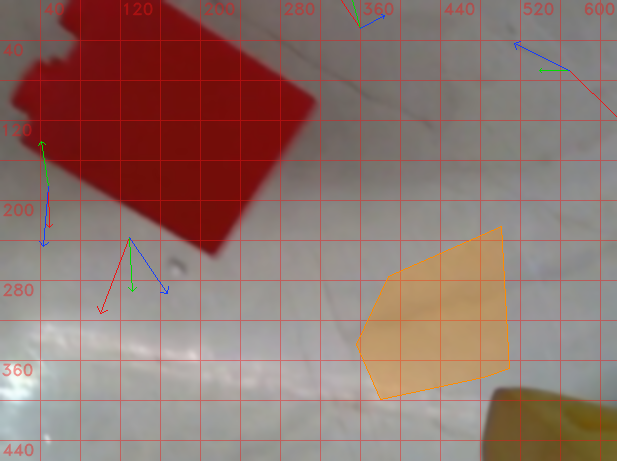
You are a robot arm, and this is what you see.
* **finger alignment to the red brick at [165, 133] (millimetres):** left: 10 and up: 30
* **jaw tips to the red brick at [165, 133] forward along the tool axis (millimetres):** 34
